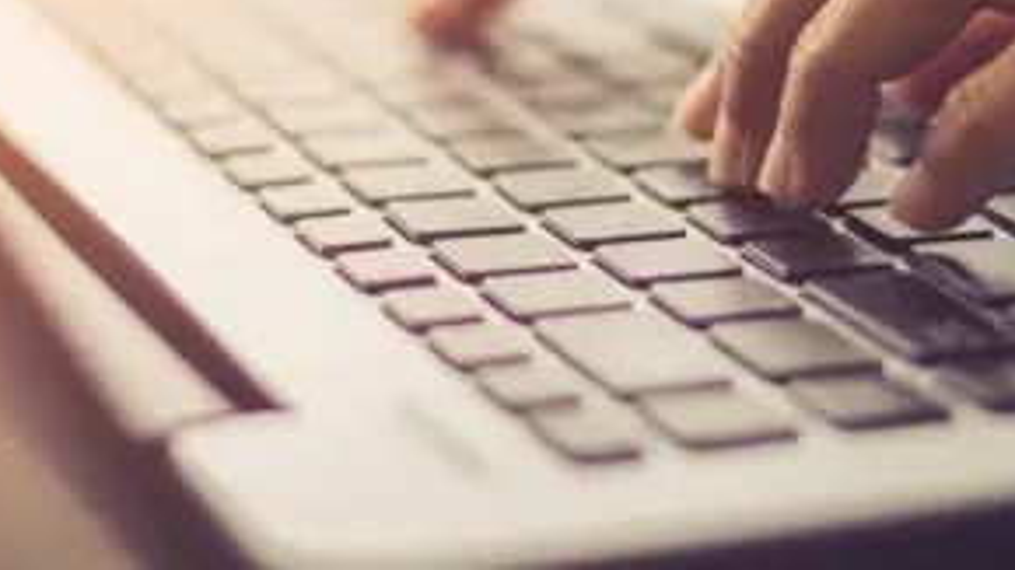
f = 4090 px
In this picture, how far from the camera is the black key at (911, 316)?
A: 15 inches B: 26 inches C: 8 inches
B

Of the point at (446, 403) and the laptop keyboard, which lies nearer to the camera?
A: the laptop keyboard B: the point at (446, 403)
B

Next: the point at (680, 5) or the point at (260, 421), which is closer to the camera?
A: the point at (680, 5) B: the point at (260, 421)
B

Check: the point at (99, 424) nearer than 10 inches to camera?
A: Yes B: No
B

